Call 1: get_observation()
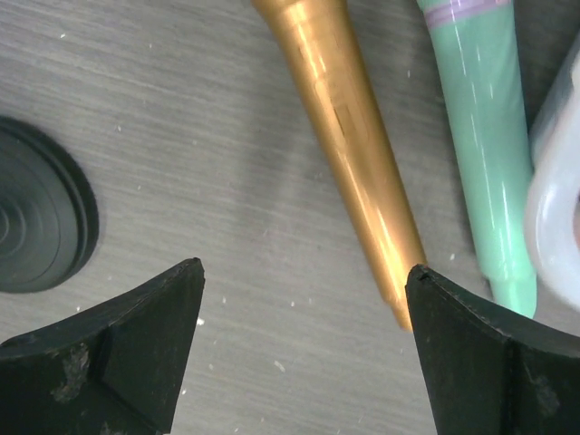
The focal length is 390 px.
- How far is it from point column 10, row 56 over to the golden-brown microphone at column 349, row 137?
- 7.6 in
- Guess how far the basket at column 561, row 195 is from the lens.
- 4.3 in
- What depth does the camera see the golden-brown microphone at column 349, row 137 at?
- 7.2 in
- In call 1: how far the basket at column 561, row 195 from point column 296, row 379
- 8.5 in
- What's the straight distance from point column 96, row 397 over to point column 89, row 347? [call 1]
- 0.4 in
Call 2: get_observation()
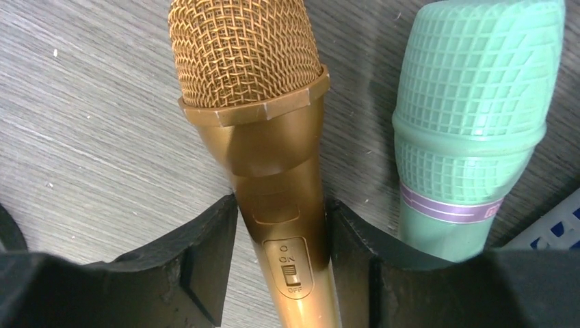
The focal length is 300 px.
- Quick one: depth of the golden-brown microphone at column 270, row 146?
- 3.5 in
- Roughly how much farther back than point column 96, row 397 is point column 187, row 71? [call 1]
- 5.3 in
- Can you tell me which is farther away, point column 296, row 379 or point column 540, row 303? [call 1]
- point column 296, row 379
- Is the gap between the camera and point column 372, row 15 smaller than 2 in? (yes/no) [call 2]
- no
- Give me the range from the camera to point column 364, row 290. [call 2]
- 2.9 in
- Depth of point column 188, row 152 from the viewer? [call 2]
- 5.5 in
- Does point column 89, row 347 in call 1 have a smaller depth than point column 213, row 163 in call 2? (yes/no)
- yes
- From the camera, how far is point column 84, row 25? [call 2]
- 4.6 in
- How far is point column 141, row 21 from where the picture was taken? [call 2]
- 4.5 in
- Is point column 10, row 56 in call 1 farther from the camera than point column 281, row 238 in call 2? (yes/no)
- yes
